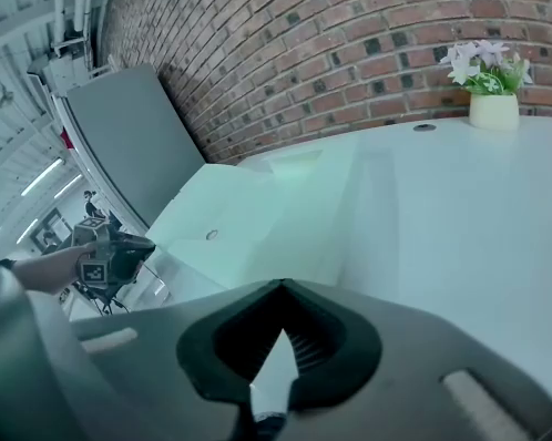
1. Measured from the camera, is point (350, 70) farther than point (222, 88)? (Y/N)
N
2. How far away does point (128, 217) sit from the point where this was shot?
It's roughly 69.3 cm from the lens.
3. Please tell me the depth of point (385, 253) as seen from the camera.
Approximately 16.4 cm.
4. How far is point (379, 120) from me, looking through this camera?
I'd say 40.8 cm.
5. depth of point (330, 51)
Point (330, 51) sits about 32.5 cm away.
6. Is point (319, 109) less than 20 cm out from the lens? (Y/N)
N
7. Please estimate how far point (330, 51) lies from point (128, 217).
Around 109.5 cm.
